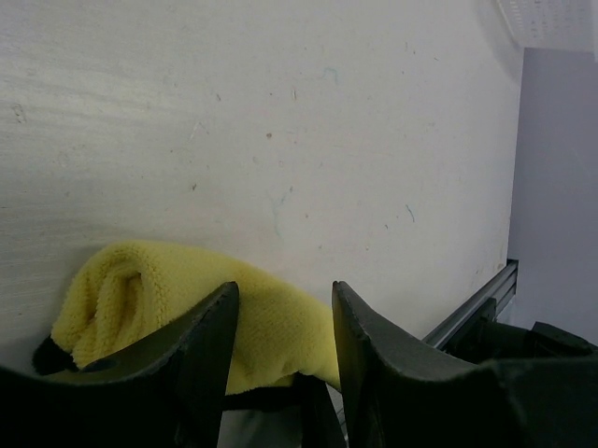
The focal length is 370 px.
> How far off is the yellow cloth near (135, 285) from the hand's fingertips?
Approximately 56 mm
